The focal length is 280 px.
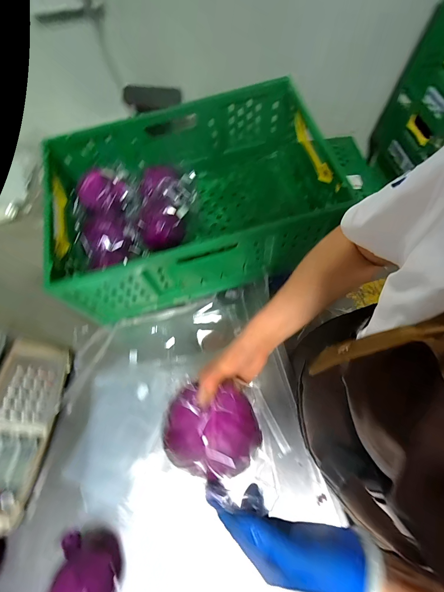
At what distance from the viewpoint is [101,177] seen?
663 millimetres

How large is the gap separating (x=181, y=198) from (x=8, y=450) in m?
0.642

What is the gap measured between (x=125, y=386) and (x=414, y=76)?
143.7 cm

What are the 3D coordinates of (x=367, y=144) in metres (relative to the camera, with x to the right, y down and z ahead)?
(0.772, -0.801, 1.480)

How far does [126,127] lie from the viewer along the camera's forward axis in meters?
0.654

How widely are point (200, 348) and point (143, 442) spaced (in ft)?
0.755

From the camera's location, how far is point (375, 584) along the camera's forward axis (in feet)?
0.838

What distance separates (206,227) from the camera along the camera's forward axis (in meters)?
0.722

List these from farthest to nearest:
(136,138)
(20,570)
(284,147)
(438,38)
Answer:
(438,38), (284,147), (136,138), (20,570)

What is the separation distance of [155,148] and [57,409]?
65.4 cm

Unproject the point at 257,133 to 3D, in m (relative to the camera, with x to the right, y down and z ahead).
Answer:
(0.099, -0.446, 0.767)

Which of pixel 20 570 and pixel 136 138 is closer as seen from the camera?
pixel 20 570

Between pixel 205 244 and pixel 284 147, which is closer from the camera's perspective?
pixel 205 244

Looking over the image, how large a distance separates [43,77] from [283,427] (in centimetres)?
106.6

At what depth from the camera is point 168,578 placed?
52.3cm

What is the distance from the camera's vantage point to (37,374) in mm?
587

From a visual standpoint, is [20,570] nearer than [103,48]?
Yes

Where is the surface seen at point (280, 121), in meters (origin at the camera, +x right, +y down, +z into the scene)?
(0.154, -0.459, 0.734)

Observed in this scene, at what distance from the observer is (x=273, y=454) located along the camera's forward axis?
0.583 meters

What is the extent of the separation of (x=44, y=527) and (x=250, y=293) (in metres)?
0.635

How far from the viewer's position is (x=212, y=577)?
1.756ft

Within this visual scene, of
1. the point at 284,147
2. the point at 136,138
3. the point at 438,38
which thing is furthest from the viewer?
the point at 438,38

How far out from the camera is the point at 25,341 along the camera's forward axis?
60.3cm
